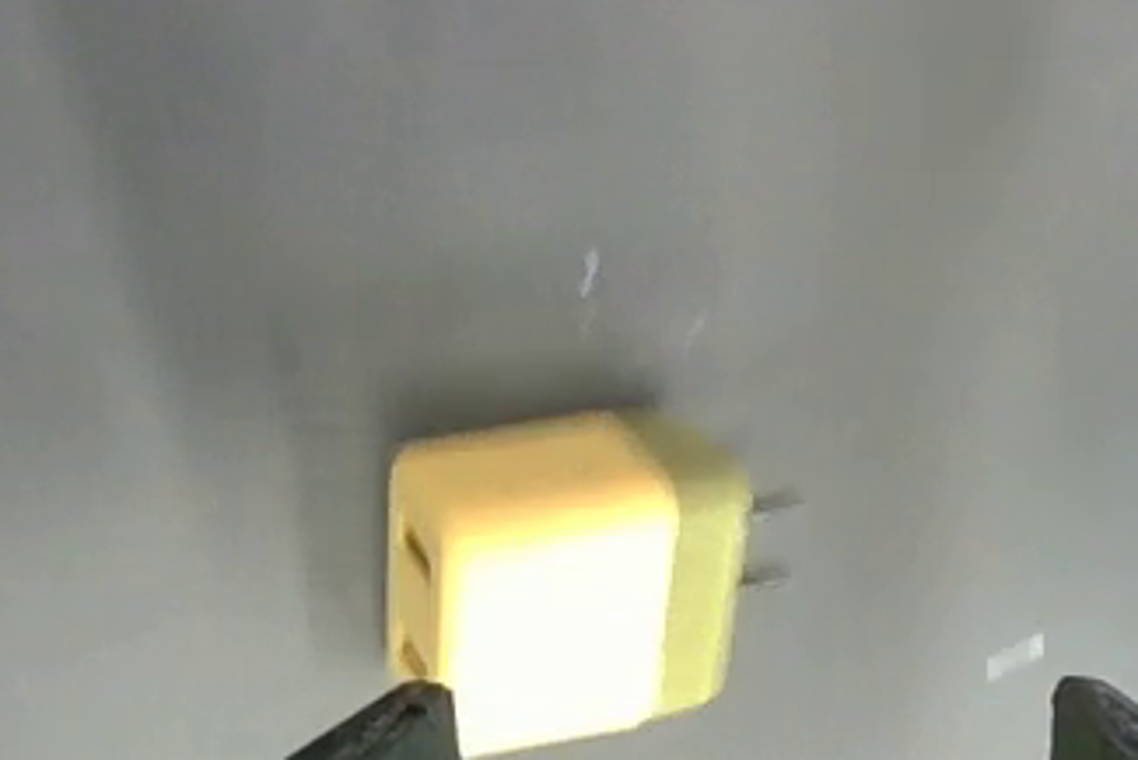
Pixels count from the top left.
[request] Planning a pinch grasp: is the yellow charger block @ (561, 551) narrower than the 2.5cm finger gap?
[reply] No
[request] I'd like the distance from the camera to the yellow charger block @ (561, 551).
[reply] 18.1cm
